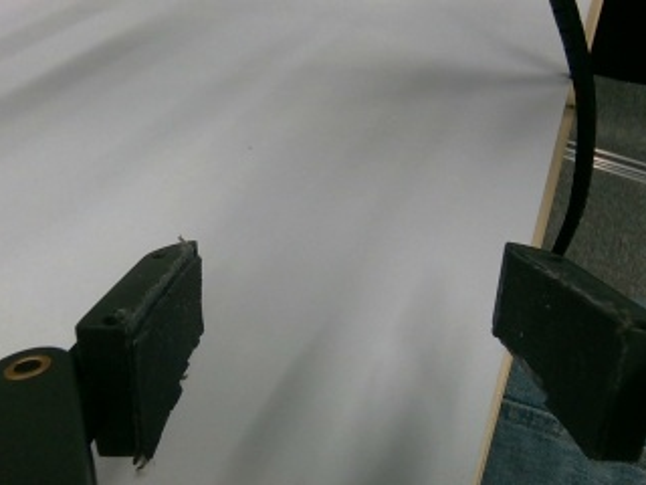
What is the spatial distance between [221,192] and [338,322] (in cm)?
7.8

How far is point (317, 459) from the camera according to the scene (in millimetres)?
122

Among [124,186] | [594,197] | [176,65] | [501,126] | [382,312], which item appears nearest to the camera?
[382,312]

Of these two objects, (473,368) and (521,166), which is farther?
(521,166)

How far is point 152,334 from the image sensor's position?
7.0 cm

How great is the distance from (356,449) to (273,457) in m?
0.023

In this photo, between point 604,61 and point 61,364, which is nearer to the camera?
point 61,364

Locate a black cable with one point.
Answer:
(580,130)

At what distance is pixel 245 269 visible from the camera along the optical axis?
0.531 ft

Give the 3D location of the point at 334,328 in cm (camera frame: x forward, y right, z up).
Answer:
(14.8, 0.4, -2.9)

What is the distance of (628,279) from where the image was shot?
898mm

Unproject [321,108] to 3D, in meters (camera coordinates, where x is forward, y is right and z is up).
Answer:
(0.228, -0.001, 0.070)

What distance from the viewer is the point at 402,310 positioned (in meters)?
0.154

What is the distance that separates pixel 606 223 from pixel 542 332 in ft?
3.549

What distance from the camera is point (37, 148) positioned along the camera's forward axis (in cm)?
20.1

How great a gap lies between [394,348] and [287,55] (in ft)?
0.633

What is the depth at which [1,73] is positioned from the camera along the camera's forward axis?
242 millimetres

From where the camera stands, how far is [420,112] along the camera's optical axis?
22.8cm
